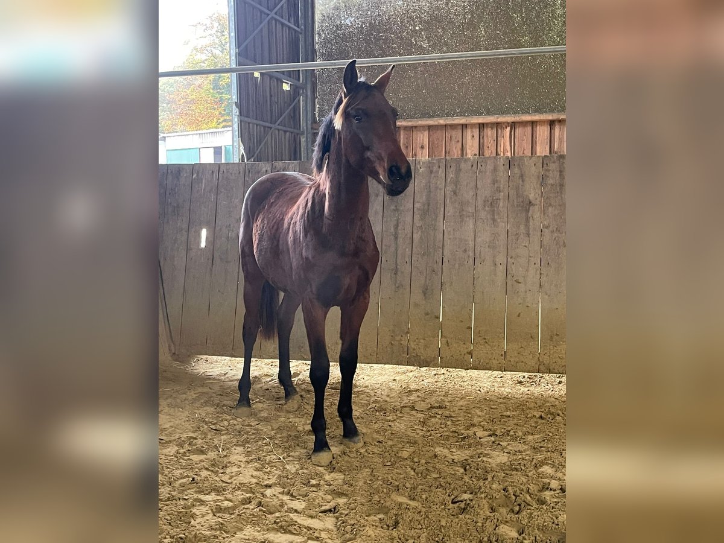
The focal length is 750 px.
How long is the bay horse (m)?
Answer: Approximately 2.07 metres
